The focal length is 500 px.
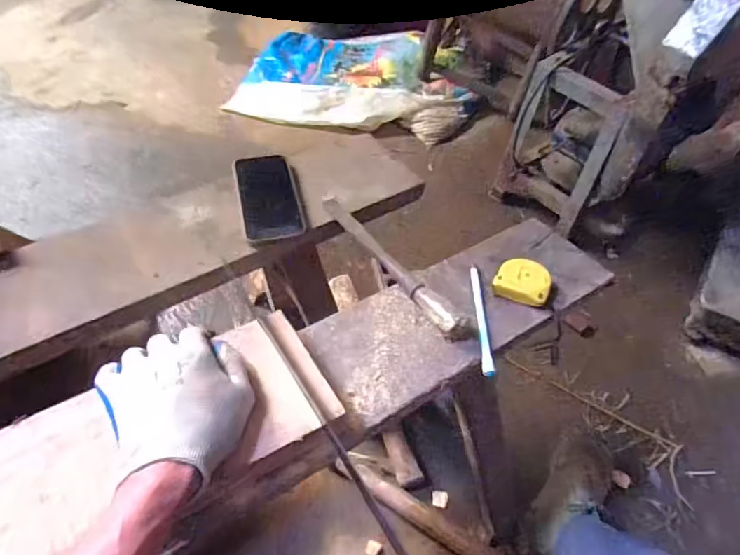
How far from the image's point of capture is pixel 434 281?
0.592m

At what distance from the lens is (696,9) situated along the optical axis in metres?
0.864

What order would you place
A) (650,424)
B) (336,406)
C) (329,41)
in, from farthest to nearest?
(329,41), (650,424), (336,406)

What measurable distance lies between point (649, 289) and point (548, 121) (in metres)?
0.498

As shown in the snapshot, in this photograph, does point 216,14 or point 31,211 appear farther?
point 216,14

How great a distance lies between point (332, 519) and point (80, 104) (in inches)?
61.45

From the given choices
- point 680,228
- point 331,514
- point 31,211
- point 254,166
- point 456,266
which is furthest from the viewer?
point 31,211

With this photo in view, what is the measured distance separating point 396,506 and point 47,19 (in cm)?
217.3

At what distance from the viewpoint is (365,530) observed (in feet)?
2.683

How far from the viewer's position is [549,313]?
55.5cm

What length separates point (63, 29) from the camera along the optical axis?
6.268ft

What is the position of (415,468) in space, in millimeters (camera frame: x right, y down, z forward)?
(80, 337, 880)

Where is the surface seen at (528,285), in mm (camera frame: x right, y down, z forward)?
(177, 9, 558)

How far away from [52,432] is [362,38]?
1829 mm

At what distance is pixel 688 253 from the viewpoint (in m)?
1.102

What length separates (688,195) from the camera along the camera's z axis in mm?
1176

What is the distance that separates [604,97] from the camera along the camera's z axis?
3.452 feet

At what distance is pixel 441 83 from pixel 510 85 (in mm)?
227

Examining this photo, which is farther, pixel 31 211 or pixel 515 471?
pixel 31 211

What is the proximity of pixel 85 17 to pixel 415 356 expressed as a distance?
2.200 meters

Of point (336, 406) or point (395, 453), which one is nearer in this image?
point (336, 406)

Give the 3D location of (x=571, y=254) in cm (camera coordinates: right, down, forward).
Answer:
(25.0, -2.8, 62.0)

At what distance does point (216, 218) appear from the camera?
0.637 meters
